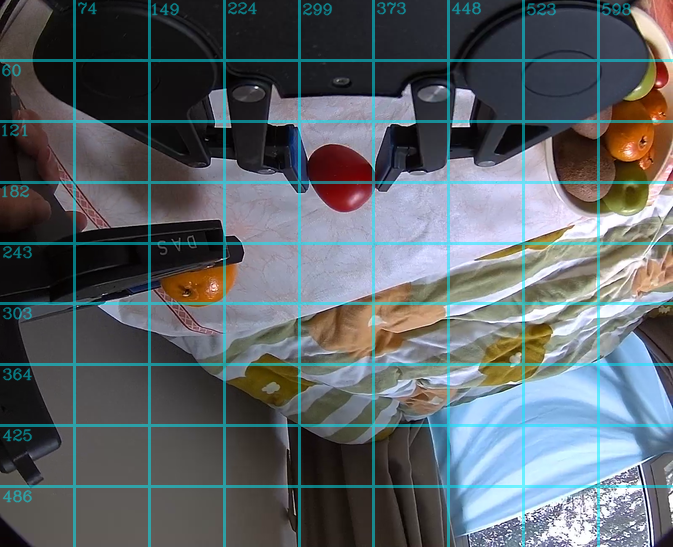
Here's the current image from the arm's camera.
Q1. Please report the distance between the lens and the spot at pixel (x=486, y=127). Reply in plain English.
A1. The spot at pixel (x=486, y=127) is at a depth of 7.7 cm.

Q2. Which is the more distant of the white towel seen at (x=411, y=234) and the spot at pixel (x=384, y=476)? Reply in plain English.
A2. Depth comparison of the white towel seen at (x=411, y=234) and the spot at pixel (x=384, y=476): the farther is the spot at pixel (x=384, y=476).

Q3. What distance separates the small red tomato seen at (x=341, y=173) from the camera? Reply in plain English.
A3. The camera's distance to the small red tomato seen at (x=341, y=173) comes out to 13.6 cm.

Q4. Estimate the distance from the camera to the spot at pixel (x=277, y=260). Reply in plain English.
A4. The distance between the lens and the spot at pixel (x=277, y=260) is 27.9 cm.

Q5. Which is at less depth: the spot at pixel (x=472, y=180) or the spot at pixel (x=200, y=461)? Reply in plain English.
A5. Of the spot at pixel (x=472, y=180) and the spot at pixel (x=200, y=461), the camera is closer to the spot at pixel (x=472, y=180).

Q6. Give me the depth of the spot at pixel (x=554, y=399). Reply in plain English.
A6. Seen from the camera, the spot at pixel (x=554, y=399) lies at a depth of 104.8 cm.

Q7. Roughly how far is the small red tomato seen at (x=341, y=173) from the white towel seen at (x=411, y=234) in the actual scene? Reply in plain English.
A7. Going straight from the small red tomato seen at (x=341, y=173) to the white towel seen at (x=411, y=234) covers 14.7 cm.

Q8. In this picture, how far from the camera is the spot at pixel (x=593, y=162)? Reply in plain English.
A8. From where the picture was taken, the spot at pixel (x=593, y=162) is about 17.9 cm away.

